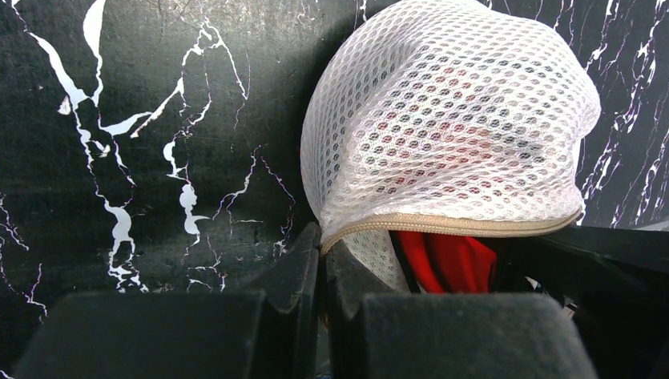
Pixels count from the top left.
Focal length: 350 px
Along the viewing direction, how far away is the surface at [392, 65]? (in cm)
13.4 cm.
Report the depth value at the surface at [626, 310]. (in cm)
13.3 cm.
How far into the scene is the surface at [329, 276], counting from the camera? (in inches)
3.6 in.
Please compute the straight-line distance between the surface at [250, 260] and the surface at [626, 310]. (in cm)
18.1 cm.
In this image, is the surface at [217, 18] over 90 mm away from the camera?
Yep.
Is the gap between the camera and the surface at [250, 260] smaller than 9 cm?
Nope.
